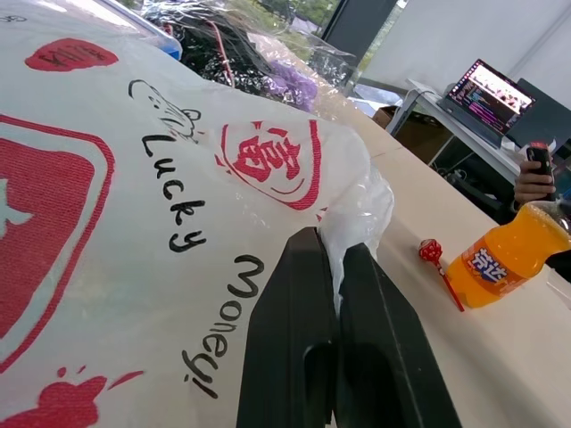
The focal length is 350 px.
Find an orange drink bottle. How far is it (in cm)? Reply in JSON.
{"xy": [510, 254], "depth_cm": 33.6}
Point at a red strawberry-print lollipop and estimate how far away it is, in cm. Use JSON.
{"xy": [429, 250], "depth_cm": 39.1}
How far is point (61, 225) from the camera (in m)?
0.103
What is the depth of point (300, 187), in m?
0.126
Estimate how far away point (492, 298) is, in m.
0.357
